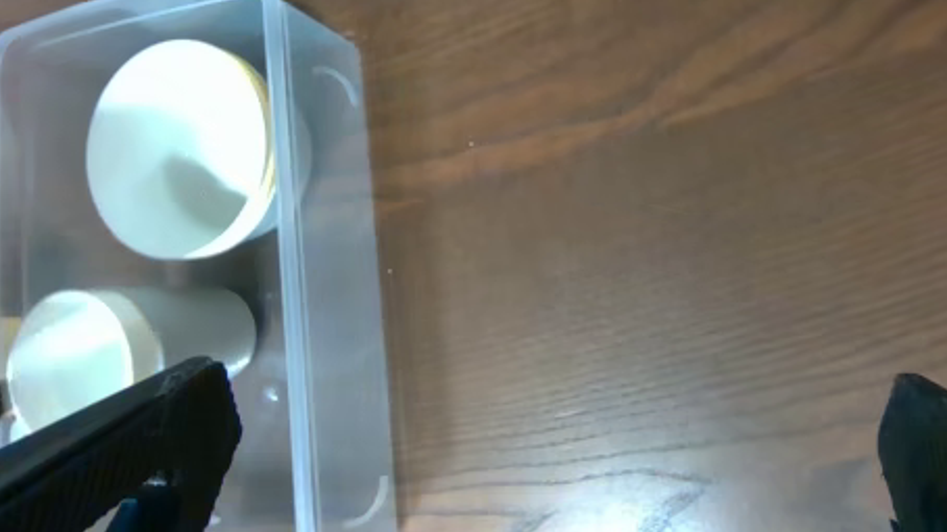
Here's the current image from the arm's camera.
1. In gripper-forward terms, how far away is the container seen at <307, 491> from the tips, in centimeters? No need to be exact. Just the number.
14
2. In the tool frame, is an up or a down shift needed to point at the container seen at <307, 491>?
down
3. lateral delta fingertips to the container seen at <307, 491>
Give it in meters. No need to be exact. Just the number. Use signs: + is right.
-0.11
